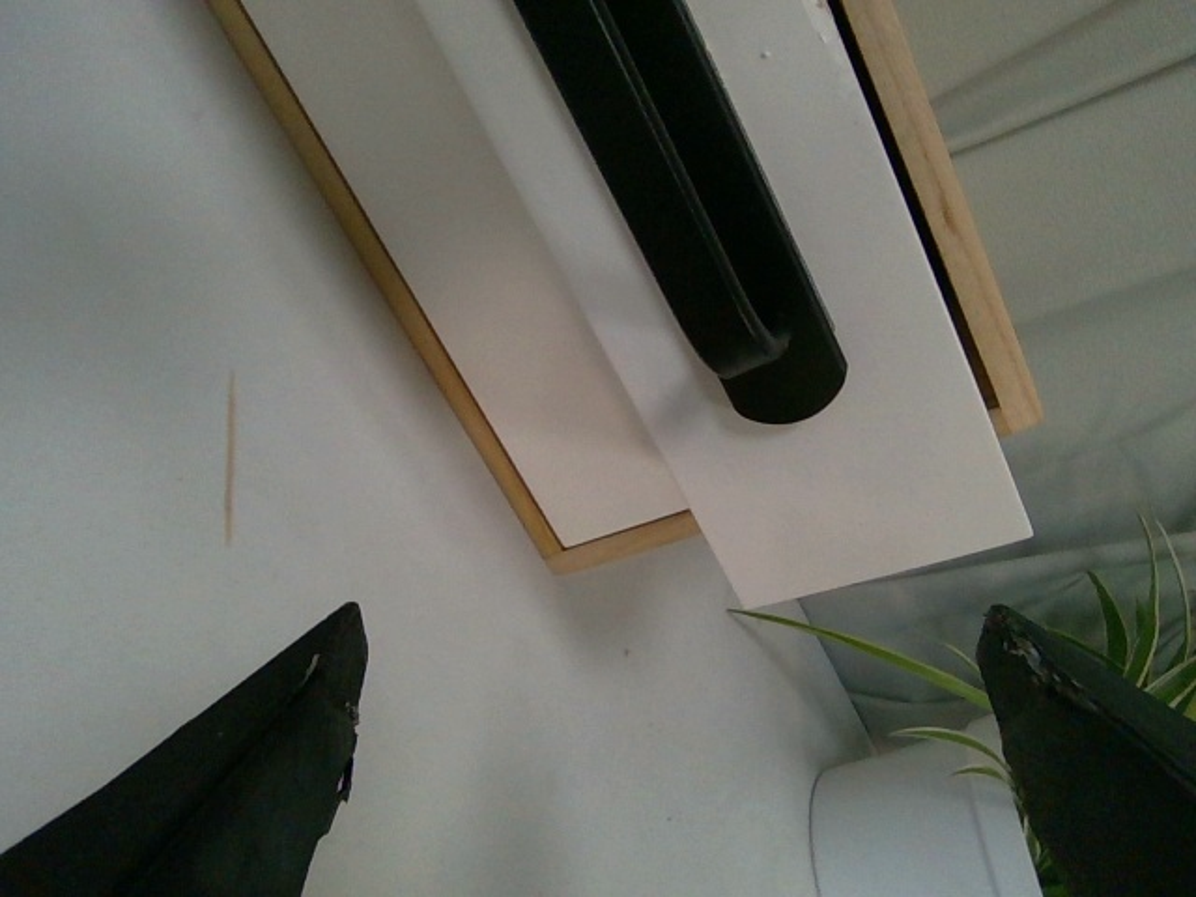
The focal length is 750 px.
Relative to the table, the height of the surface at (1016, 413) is 201 mm.
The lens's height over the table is 200 mm.
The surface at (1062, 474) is 216 mm above the table.
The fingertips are 151 mm off the table.
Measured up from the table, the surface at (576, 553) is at 19 mm.
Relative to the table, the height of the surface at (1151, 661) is 223 mm.
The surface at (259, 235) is 0 mm above the table.
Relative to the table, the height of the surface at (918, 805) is 74 mm.
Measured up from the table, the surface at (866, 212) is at 188 mm.
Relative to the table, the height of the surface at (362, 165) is 26 mm.
